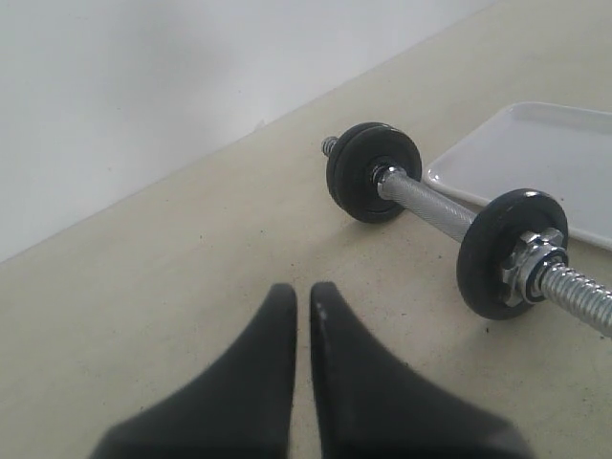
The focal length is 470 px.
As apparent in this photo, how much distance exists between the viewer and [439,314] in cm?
33.4

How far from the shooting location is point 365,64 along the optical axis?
716mm

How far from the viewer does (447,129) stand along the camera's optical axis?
0.529 meters

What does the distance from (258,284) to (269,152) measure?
23.9 cm

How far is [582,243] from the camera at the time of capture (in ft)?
1.149

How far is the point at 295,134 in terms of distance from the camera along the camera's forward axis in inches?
24.54

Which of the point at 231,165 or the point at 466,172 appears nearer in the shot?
the point at 466,172

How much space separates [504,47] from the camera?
65.8cm

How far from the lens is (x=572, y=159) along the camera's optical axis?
428mm

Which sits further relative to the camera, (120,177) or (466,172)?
(120,177)

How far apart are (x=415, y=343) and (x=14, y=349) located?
13.82 inches

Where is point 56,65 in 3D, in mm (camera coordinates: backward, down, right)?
(-500, -150, -260)

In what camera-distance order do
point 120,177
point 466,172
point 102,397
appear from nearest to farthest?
point 102,397 → point 466,172 → point 120,177

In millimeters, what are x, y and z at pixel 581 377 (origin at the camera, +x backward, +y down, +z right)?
(-273, 97, 159)

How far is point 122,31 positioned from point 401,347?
1.441 ft

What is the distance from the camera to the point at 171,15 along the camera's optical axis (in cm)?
54.1

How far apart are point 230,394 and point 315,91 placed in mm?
650
